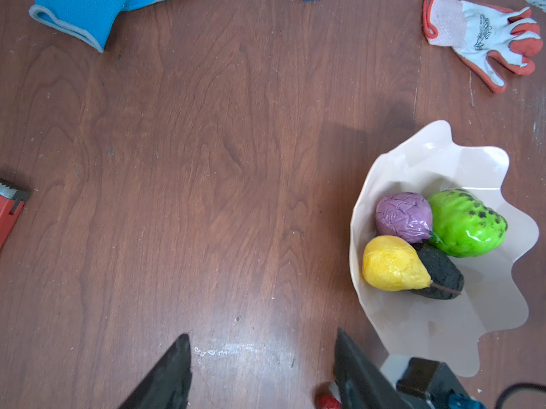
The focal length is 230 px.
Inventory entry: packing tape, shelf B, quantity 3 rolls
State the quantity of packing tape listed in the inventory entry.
The entry lists 3 rolls of packing tape.
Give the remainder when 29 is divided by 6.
The remainder is 5
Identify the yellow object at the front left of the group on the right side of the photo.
A yellow pear-shaped fruit
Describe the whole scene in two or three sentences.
A brown wood-grain surface holds a pale bowl with a wavy rim, containing purple, green, yellow and black objects that look like fruit. A white and orange-red glove lies at the top right, with blue fabric at the top left and a red object at the left edge. Dark gripper fingers reach in from the bottom, with a small red item near one of them.
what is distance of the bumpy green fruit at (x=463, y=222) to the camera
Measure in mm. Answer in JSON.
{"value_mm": 250}
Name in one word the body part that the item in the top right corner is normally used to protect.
Hand
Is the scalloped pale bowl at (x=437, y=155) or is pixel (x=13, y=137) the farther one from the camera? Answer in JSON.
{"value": "scalloped pale bowl at (x=437, y=155)"}
